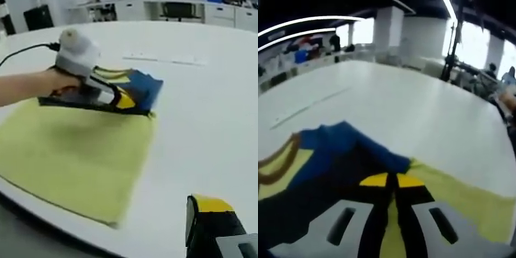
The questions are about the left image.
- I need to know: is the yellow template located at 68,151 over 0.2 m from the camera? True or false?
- true
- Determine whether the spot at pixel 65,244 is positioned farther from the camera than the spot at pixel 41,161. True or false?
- false
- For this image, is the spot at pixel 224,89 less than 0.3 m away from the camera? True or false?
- false
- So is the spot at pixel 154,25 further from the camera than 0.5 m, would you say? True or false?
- true
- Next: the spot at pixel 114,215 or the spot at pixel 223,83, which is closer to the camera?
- the spot at pixel 114,215
